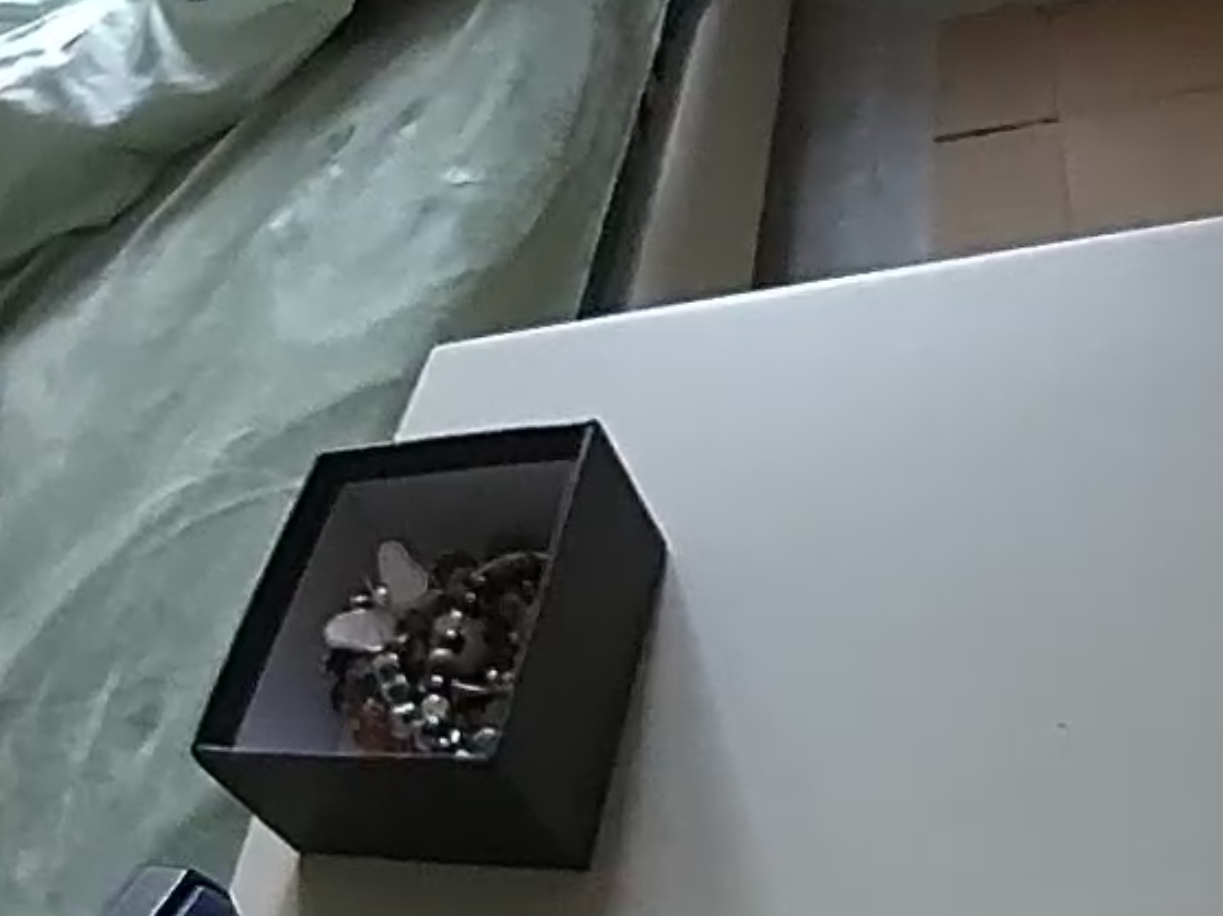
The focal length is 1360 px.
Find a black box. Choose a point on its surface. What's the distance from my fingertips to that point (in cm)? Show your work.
Where the fingertips would meet: pixel (814, 868), depth: about 12.9 cm
Black box: pixel (568, 643), depth: about 34.8 cm
Forward = object depth - fingertip depth = 34.8 - 12.9 = 21.9 cm
Right of the fingertips: about -6.2 cm
Down from the fingertips: about 0.2 cm
Total distance = sqrt(forward^2 + right^2 + down^2) = sqrt(21.9^2 + (-6.2)^2 + 0.2^2) = 22.8 cm
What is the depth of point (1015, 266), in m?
0.45
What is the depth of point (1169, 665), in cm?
33.3
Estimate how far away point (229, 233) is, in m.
0.67
